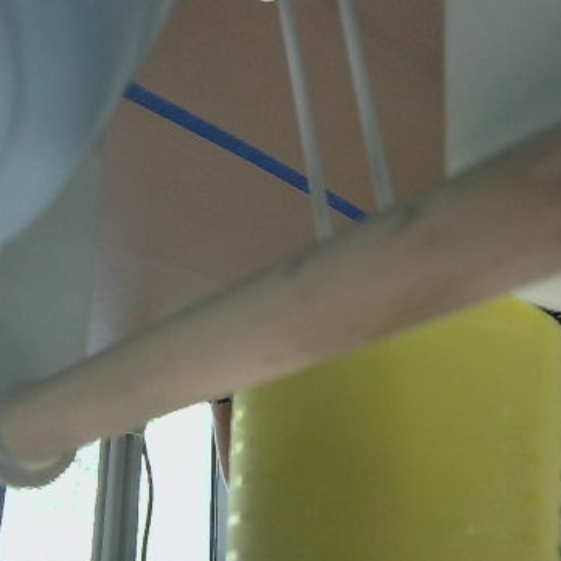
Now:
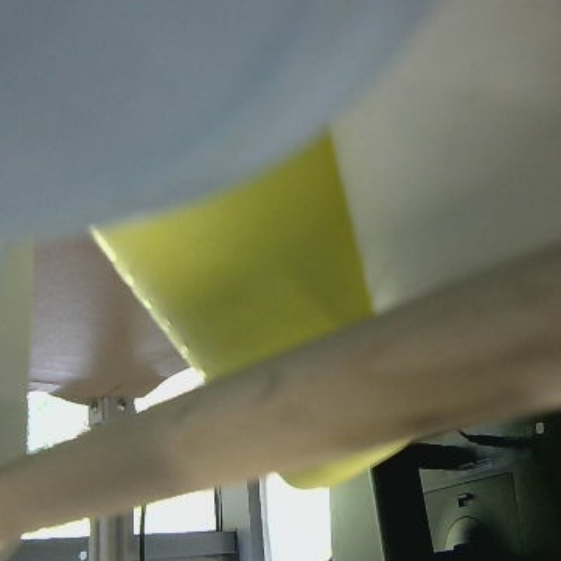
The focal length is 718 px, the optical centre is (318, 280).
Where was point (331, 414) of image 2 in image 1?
[482, 236]
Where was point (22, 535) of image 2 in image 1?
[85, 441]
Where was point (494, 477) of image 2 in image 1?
hidden
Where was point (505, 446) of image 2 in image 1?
hidden
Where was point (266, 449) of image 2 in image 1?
[395, 293]
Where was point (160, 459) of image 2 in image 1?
[267, 321]
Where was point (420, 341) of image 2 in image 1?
out of view
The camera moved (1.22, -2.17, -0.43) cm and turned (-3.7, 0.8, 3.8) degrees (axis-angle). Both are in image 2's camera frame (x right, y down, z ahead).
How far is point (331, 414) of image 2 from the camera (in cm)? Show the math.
Match in image 1: (482, 236)
Lens distortion: small
Corrected for the turn = (482, 236) rotated by (3.7, -0.8, -3.8) degrees = (468, 179)
Disparity in y = 179 - 414 = -235 px
Pixels from centre = 179 - 280 = -101 px
Depth = (focal length · move down - pixels from centre · move ahead) / disparity = (718 · (-2.17) - (-101) · (-0.43)) / (-235) = (-1558.06 - 43.43) / (-235) = -1601.49 / (-235) = 6.8 cm
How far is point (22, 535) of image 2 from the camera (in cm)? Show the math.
Match in image 1: (85, 441)
Lens distortion: small
Corrected for the turn = (85, 441) rotated by (3.7, -0.8, -3.8) degrees = (87, 409)
Disparity in y = 409 - 535 = -126 px
Pixels from centre = 409 - 280 = 129 px
Depth = (focal length · move down - pixels from centre · move ahead) / disparity = (718 · (-2.17) - 129 · (-0.43)) / (-126) = (-1558.06 - (-55.47)) / (-126) = -1502.59 / (-126) = 11.9 cm
